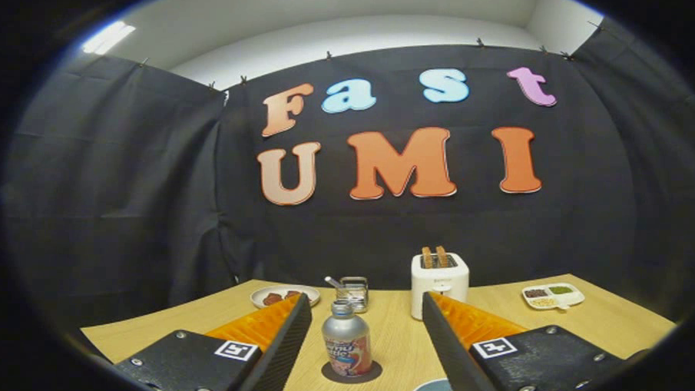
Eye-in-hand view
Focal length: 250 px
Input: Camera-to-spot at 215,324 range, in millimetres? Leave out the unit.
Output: 547
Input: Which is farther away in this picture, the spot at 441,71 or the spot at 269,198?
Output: spot at 269,198
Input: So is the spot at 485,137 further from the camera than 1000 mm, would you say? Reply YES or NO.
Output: NO.
